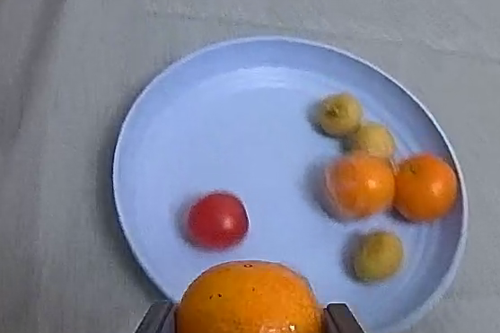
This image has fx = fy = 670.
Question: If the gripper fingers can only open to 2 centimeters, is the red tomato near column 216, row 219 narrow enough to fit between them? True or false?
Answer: False

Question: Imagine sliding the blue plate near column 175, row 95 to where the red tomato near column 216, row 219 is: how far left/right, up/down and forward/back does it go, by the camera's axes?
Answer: Right: 2.6 centimeters, down: 6.6 centimeters and back: 4.7 centimeters

